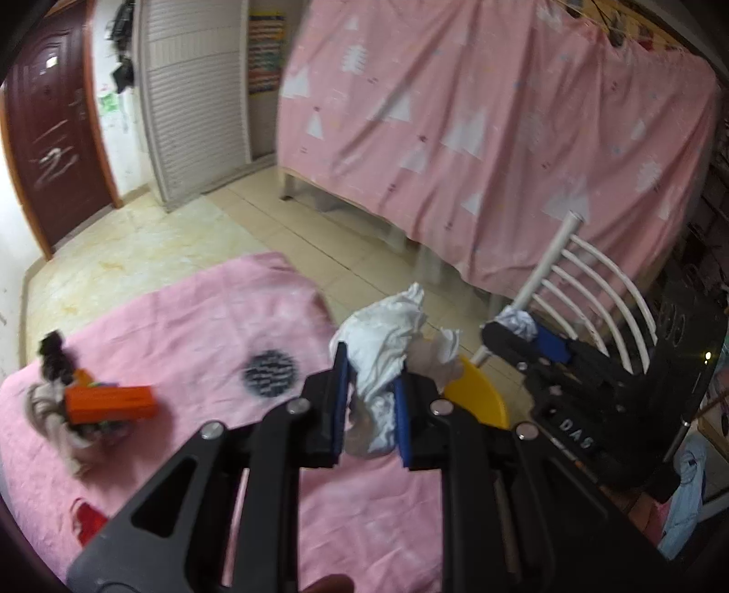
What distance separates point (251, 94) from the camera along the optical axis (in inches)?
62.07

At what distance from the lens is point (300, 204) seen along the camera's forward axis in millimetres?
1750

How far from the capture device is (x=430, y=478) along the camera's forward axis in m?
0.19

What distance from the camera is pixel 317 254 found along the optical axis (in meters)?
1.46

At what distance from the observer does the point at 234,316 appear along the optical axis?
0.28m

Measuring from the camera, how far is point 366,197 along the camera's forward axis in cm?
132.1

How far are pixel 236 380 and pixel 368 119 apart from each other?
124.3 centimetres

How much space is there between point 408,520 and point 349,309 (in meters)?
1.09

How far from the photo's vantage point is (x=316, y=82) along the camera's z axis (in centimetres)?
114.1

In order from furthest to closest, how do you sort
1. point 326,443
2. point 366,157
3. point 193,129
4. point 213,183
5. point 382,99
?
point 213,183, point 193,129, point 366,157, point 382,99, point 326,443

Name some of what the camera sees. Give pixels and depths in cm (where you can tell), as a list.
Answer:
- crumpled white tissue wad (383, 338): 10.5 cm
- pink table (192, 329): 25.5 cm
- orange box (110, 404)
- dark patterned disc (270, 372): 24.2 cm
- red scrap (91, 520)
- bin (476, 397): 40.0 cm

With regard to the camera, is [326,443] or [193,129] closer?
[326,443]

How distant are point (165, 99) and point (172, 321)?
5.776 ft

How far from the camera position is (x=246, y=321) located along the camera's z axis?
273mm

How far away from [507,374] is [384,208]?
947 mm

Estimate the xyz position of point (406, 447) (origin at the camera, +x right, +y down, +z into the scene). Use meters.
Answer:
(0.010, 0.042, 0.066)

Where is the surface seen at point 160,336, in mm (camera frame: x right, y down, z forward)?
(-226, 53, 240)

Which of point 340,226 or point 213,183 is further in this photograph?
point 213,183
